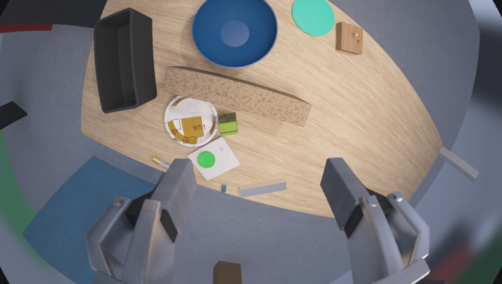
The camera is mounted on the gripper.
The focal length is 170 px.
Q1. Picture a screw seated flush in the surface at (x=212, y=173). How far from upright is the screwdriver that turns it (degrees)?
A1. 0

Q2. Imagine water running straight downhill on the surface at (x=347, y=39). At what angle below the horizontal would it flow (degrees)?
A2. 0

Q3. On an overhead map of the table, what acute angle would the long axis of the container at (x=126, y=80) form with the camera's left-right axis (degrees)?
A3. 89

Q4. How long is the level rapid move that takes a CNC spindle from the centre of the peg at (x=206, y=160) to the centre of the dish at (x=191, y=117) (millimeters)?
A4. 90

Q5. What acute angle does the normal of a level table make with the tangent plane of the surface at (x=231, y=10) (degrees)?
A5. 48

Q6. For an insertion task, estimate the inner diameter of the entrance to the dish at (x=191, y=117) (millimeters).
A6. 98

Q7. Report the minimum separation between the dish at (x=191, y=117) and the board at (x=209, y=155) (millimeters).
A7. 8

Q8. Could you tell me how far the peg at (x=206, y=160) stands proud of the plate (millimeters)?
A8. 8

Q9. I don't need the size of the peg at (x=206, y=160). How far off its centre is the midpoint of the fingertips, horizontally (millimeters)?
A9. 154

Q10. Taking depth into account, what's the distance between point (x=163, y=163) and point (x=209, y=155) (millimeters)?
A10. 116

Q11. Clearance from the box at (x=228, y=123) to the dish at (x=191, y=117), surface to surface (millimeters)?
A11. 4

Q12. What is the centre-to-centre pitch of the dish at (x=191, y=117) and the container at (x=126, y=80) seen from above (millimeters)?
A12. 176

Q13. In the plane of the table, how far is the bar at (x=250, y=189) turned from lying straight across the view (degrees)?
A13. 7

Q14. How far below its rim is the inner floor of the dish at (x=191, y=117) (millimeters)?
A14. 17

